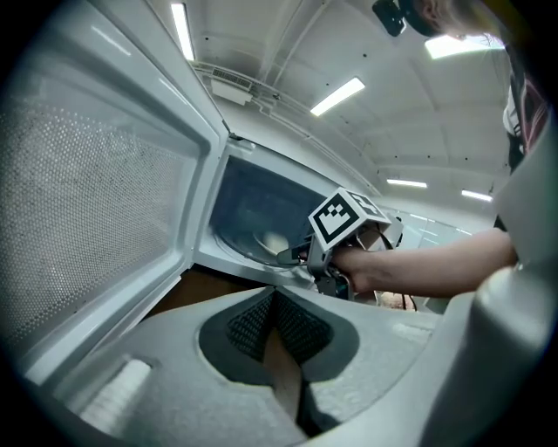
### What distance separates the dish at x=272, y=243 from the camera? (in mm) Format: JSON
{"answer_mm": 324}

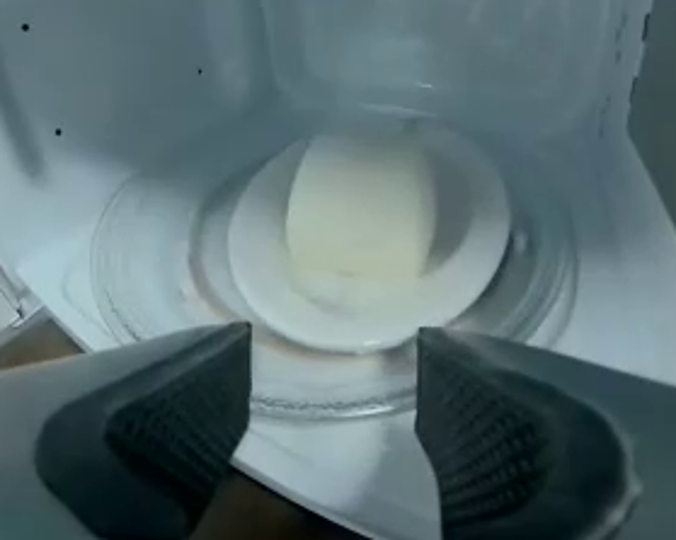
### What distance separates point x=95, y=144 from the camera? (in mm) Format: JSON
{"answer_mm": 195}

